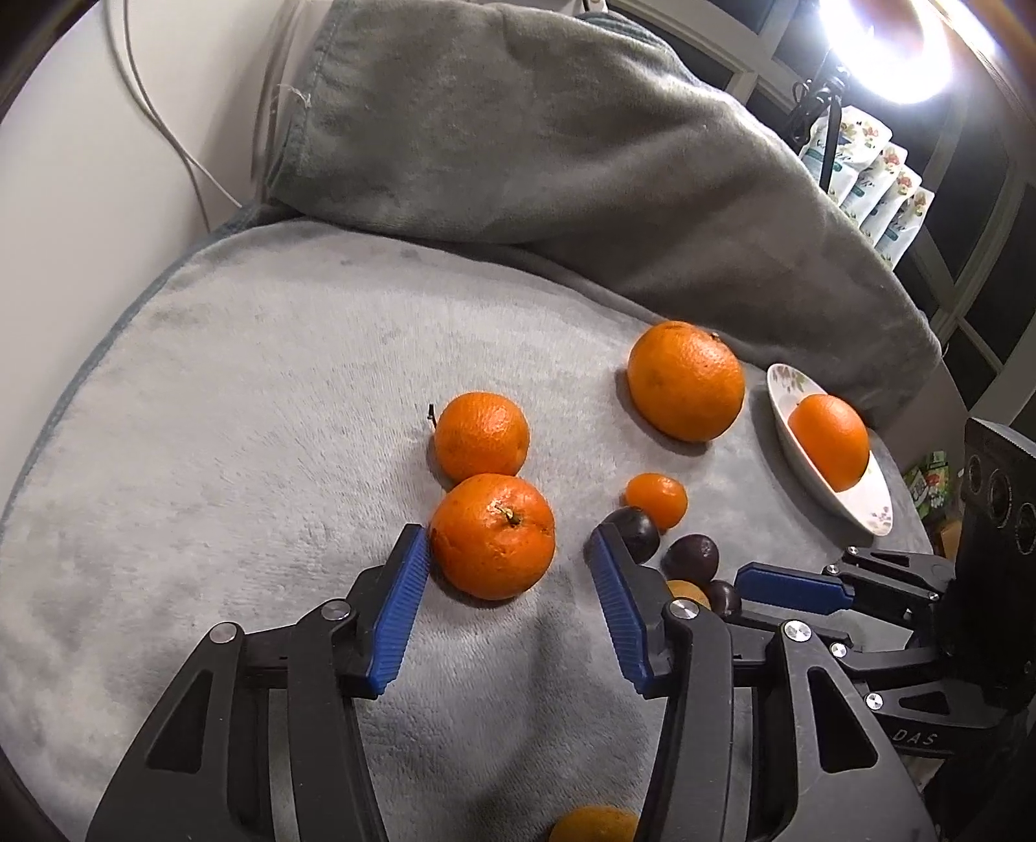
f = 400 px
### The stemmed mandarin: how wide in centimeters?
3.9

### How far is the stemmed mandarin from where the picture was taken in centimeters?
11.0

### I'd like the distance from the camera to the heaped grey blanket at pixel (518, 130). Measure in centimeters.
20.7

